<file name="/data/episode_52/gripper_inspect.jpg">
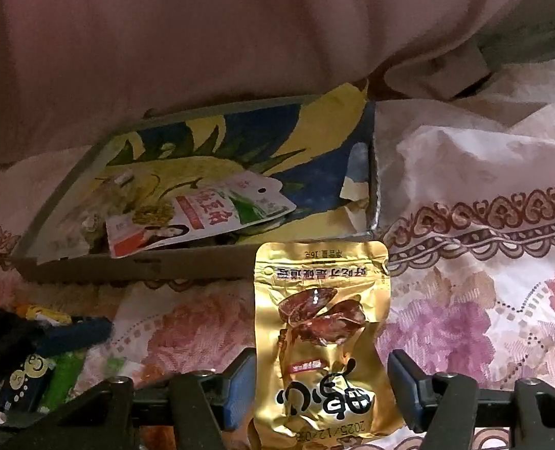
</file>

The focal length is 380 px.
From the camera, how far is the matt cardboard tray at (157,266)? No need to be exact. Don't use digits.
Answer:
eleven inches
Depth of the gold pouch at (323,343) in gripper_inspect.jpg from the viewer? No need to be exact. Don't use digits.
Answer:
five inches
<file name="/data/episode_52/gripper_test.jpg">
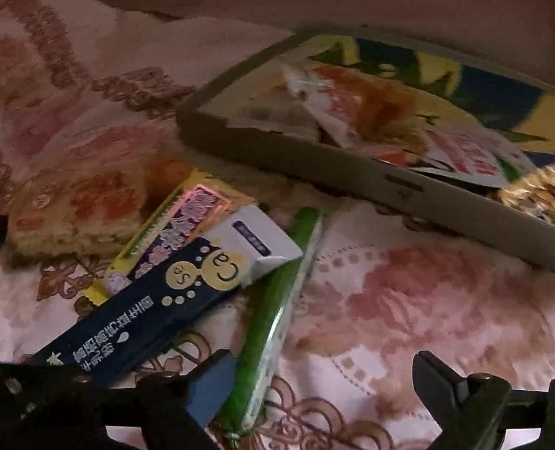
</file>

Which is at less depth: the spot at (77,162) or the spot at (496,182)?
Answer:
the spot at (496,182)
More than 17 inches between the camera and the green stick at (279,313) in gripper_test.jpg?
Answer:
no
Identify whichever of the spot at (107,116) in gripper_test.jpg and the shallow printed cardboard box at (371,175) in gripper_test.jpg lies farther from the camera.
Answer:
the spot at (107,116) in gripper_test.jpg
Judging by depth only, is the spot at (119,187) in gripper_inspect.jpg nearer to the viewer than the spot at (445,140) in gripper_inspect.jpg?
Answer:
no
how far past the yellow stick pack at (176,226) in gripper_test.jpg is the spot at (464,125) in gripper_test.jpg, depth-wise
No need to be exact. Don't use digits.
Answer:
four inches
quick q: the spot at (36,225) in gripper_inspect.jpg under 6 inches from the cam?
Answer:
no
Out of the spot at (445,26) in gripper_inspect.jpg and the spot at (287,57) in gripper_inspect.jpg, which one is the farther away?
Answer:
the spot at (287,57) in gripper_inspect.jpg
